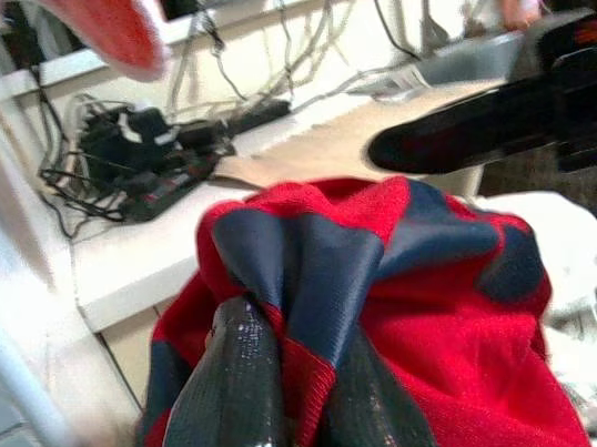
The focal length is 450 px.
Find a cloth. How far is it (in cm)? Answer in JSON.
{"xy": [464, 334], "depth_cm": 11.7}
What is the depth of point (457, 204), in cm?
13.4
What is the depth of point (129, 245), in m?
0.541
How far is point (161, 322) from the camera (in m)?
0.138
